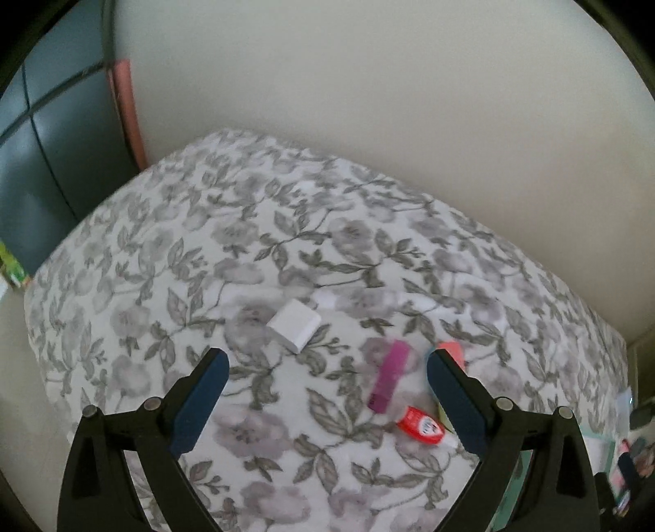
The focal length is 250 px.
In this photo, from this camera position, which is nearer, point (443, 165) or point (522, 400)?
point (522, 400)

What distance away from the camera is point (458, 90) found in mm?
288

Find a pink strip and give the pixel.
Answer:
[125,107]

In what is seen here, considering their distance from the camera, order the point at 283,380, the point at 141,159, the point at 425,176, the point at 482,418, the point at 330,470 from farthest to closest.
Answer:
1. the point at 141,159
2. the point at 425,176
3. the point at 283,380
4. the point at 330,470
5. the point at 482,418

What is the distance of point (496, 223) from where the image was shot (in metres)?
0.403

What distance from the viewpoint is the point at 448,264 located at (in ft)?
1.111

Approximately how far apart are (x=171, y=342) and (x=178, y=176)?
364 mm

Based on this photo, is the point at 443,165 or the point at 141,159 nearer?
the point at 443,165

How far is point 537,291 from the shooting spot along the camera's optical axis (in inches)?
12.75

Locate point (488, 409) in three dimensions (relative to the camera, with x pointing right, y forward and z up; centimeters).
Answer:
(5.4, 6.3, -4.3)

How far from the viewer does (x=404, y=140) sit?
0.407 metres

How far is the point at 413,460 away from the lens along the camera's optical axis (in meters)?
0.193

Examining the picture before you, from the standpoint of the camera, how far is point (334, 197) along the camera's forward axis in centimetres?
40.2

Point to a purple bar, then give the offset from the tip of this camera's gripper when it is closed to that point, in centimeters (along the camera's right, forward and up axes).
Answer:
[388,382], offset (6.2, 10.2, -6.6)

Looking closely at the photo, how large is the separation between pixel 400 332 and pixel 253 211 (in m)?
0.277

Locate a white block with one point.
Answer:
(294, 324)

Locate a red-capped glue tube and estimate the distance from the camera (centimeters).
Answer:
[422, 426], 19.8 centimeters

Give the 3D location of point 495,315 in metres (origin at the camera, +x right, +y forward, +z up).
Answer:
(0.229, 0.282, -0.046)

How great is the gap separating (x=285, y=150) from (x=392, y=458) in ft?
1.852

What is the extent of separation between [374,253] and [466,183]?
251 millimetres

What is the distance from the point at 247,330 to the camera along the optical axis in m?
0.261

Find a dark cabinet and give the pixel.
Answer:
(41,165)

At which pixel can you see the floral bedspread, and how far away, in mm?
(287,246), 334 mm
